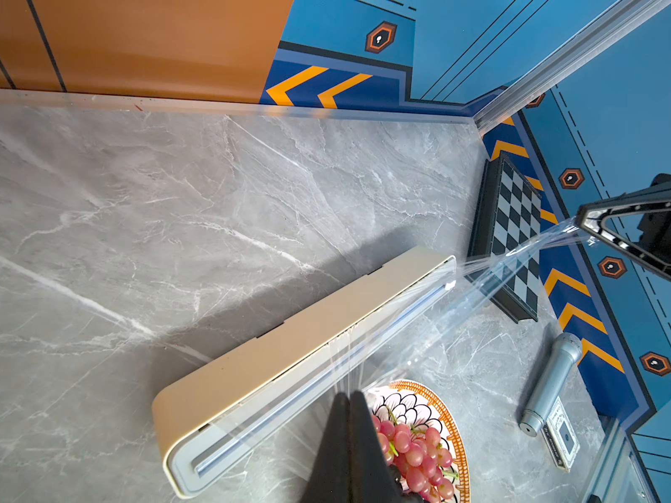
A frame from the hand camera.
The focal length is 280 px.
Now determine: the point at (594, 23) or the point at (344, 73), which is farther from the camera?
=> Looks like the point at (594, 23).
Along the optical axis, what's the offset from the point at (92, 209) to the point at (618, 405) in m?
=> Roughly 0.335 meters farther from the camera.
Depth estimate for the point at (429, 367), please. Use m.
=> Somewhere near 0.398 meters.
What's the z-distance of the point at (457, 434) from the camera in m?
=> 0.340 meters, roughly.
